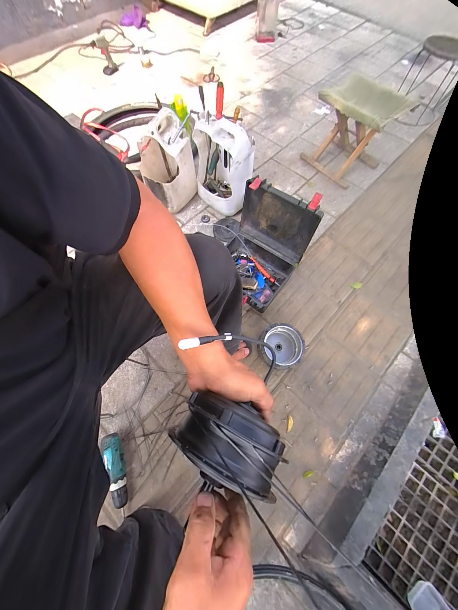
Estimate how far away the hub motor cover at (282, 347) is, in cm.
80.5
